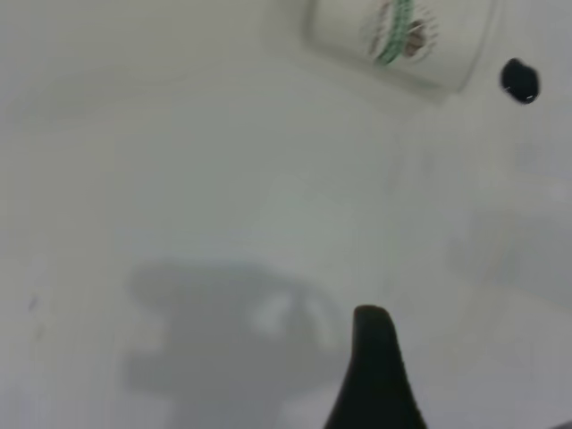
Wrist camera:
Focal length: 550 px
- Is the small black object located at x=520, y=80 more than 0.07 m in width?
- No.
